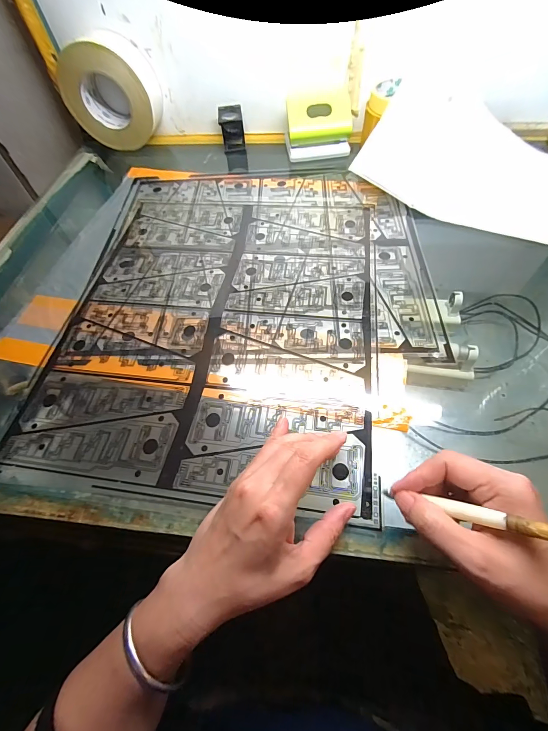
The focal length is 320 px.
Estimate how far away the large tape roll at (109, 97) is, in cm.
53.5
